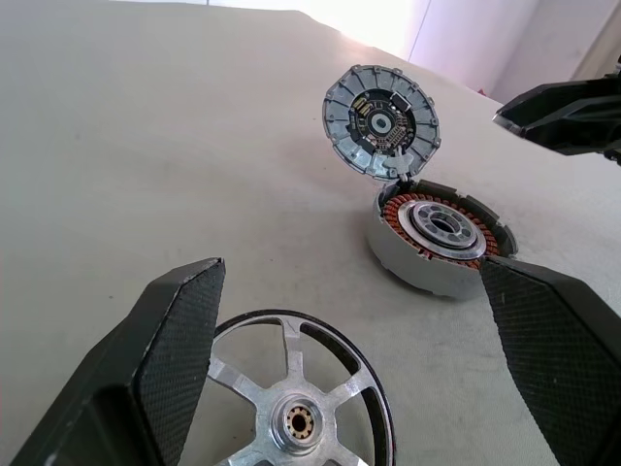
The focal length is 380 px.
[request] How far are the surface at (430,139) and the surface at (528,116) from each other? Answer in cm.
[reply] 6.2 cm
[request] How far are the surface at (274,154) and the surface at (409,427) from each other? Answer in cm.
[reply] 20.1 cm
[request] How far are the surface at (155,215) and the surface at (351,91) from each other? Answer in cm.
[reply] 14.2 cm
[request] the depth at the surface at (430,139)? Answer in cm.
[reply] 25.5 cm
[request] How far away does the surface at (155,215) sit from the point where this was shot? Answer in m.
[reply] 0.207 m
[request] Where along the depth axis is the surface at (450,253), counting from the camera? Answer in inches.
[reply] 8.3 in
